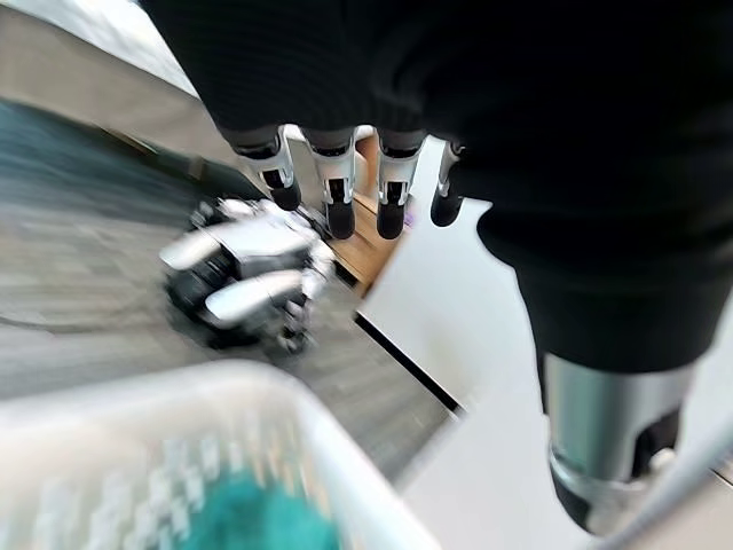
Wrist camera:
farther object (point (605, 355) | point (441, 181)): Point (441, 181).
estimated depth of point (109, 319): 0.829 m.
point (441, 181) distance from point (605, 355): 0.086 m.
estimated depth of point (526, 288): 0.073 m.
